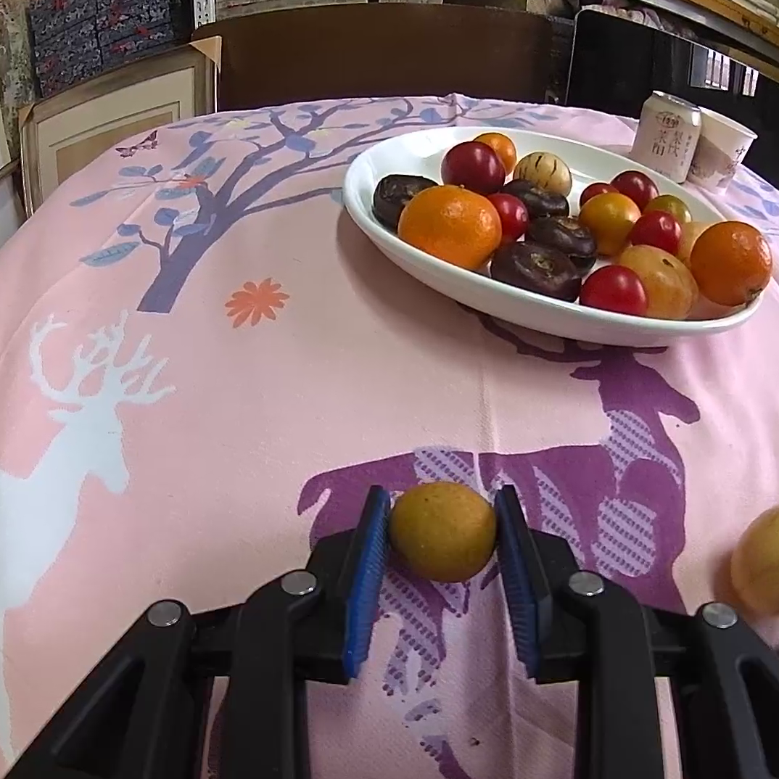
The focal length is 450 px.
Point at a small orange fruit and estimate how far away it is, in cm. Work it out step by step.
Location: (448, 221)
Opposite edges: (409, 203), (498, 245)
Size in the image = √((498 - 409)² + (245 - 203)²) = 98 px
True size ≈ 4.3 cm
Depth = focal length · true size / size in the image = 450 · 4.3 / 98 = 19.7 cm
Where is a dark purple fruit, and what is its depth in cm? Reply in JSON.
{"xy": [533, 267], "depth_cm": 18.4}
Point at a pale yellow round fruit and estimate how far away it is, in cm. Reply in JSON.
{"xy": [440, 522], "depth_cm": 10.6}
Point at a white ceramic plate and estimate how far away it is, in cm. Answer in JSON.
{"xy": [416, 152], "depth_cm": 28.1}
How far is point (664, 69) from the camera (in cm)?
183.3
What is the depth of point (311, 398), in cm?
16.7
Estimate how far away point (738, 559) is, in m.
0.118
